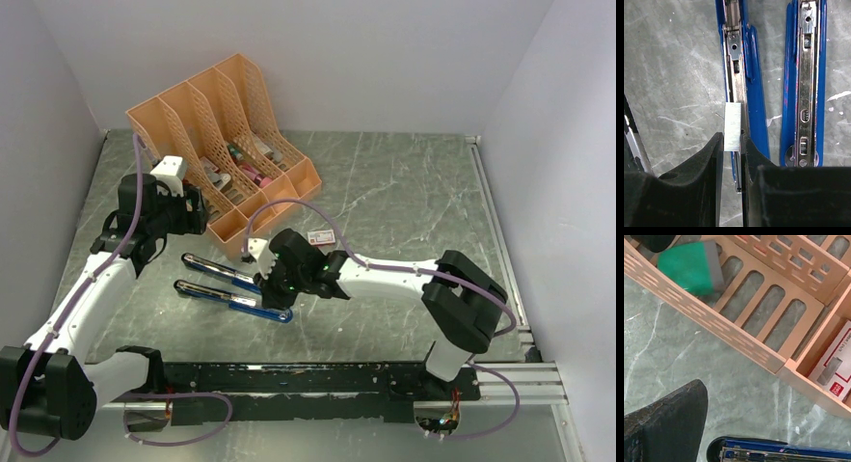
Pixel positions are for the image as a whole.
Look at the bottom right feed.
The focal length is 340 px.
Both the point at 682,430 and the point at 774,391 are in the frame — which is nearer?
the point at 682,430

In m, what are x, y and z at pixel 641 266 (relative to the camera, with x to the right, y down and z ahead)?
(-0.063, -0.055, 0.242)

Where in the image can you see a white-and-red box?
(845, 357)

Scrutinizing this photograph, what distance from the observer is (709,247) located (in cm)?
30.2

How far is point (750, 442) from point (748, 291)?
5.34 inches

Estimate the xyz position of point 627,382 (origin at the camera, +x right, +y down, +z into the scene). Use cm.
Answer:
(-9.3, 3.0, 31.4)

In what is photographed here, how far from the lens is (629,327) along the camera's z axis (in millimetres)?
321

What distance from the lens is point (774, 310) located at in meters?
0.318

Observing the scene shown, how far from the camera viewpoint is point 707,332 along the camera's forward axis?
318 mm

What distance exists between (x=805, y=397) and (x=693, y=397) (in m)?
0.192

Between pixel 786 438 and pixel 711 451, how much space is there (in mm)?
66

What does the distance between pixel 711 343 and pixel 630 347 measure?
2.72 inches

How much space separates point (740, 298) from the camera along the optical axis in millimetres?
321

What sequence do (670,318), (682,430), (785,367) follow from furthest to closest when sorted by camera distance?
(670,318)
(785,367)
(682,430)

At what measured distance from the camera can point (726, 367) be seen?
31.3 cm

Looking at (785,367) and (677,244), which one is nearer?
(785,367)

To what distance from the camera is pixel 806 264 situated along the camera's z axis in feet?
0.873

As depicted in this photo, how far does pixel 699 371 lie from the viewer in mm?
313
